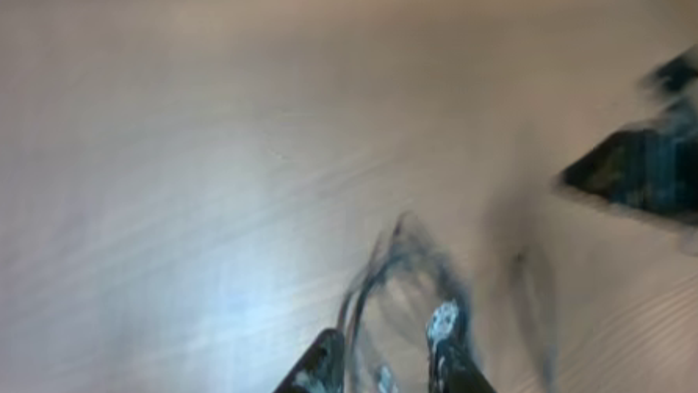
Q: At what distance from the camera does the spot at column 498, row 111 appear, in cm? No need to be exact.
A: 68 centimetres
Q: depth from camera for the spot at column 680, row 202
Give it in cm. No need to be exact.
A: 37 centimetres
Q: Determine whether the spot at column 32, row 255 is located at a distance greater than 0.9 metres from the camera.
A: no
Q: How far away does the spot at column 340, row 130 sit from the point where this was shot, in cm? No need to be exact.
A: 60 centimetres
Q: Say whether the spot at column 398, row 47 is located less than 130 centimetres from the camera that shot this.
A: yes
